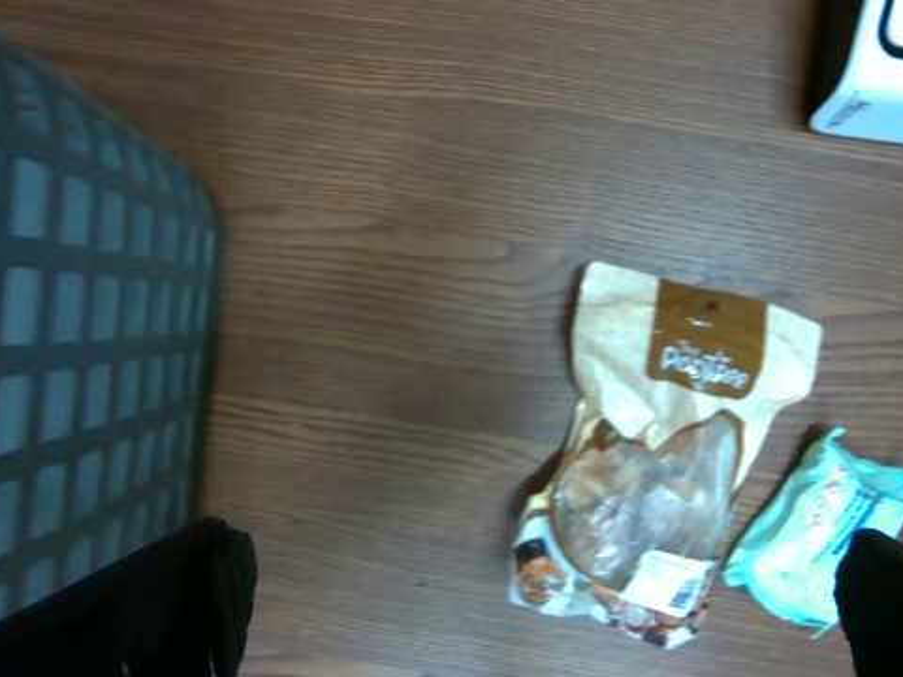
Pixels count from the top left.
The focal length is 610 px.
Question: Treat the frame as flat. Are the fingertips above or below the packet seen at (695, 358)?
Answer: Below

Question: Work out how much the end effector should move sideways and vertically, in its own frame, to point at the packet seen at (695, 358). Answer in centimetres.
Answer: Right: 9.1 cm, down: 9.1 cm

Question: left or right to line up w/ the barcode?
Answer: Right

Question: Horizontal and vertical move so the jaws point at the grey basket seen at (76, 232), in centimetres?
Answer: Left: 17.0 cm, up: 0.9 cm

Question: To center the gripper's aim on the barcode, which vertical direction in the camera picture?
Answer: Down

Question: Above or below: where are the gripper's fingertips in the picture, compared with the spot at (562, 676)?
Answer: Above

